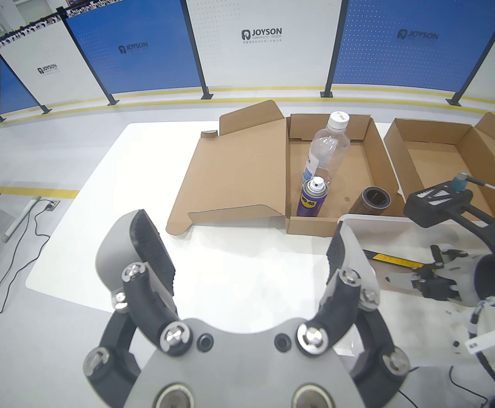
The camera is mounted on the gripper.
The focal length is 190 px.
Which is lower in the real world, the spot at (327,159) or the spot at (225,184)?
The spot at (225,184).
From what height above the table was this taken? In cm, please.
About 36.5cm.
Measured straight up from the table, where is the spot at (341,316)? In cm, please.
About 28.4cm.
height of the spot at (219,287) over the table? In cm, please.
About 0.0cm.
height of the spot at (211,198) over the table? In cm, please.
About 2.6cm.
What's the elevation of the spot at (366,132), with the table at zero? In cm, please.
About 3.3cm.
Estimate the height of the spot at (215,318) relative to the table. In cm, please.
About 0.0cm.
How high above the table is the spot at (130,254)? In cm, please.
About 28.5cm.
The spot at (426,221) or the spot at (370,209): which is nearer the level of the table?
The spot at (370,209).
